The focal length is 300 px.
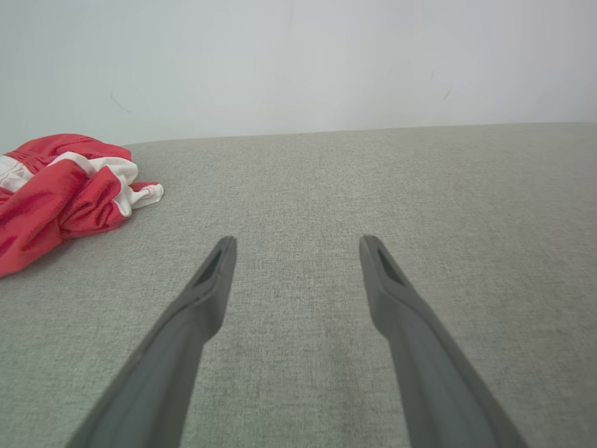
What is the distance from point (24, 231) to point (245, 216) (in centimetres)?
14.8

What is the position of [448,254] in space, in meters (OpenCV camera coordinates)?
(0.097, 0.020, 0.195)

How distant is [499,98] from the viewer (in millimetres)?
534

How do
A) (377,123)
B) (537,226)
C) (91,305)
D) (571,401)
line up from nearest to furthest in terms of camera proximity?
(571,401) → (91,305) → (537,226) → (377,123)

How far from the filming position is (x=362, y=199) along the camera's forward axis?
0.807ft

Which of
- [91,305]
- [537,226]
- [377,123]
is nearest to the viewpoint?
[91,305]

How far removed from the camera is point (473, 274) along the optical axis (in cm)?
18.3

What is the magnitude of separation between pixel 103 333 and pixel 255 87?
18.02 inches

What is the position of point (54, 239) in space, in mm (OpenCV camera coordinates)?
(-174, 11, 209)

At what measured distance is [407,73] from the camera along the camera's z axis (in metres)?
0.511

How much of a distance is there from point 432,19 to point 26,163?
54.9 centimetres

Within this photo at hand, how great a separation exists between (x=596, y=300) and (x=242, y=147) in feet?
1.092

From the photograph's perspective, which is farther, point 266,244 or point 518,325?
point 266,244

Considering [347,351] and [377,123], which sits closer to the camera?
[347,351]

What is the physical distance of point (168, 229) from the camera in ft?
0.766

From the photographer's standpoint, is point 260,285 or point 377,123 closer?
point 260,285

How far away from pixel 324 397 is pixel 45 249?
0.211 m

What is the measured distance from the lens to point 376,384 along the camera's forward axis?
0.460ft

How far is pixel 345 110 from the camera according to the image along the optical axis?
1.778ft

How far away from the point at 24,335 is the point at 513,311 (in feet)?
0.934

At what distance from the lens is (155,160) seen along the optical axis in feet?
1.139

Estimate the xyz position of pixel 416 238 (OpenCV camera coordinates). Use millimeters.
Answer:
(81, 10, 208)

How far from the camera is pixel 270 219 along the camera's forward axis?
23.4cm
